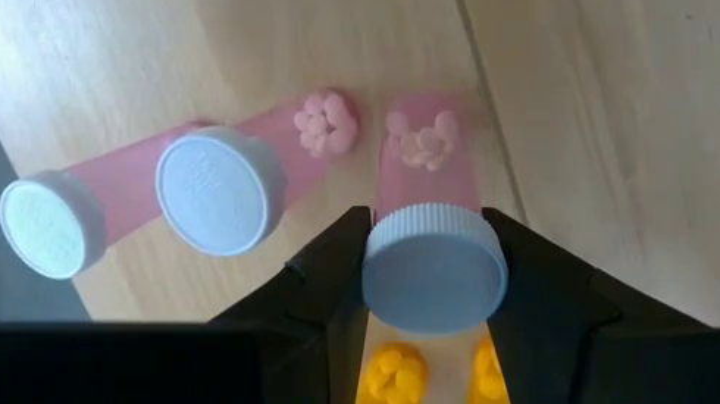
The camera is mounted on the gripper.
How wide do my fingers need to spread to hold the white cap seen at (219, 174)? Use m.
0.027 m
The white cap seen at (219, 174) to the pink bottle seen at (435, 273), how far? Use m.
0.045 m
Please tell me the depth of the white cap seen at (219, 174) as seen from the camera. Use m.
0.092 m
